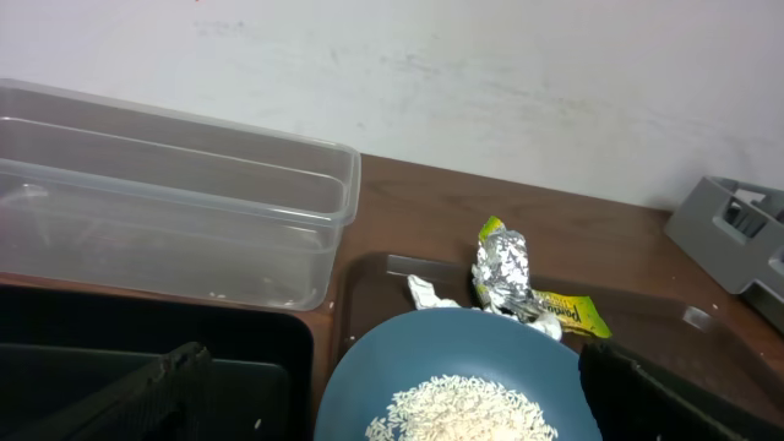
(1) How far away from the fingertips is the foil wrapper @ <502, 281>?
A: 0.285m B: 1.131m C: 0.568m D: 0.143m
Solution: A
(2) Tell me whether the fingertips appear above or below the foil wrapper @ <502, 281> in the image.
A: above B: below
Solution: B
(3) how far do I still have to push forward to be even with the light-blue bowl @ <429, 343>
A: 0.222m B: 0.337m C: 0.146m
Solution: C
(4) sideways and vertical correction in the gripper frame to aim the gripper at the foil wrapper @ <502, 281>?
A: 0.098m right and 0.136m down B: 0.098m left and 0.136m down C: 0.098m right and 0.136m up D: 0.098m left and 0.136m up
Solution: A
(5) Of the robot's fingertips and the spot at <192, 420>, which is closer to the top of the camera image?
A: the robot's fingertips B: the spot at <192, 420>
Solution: A
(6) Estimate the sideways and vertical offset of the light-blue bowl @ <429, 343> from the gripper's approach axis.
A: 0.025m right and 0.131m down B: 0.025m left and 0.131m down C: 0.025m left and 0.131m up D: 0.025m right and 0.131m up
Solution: A
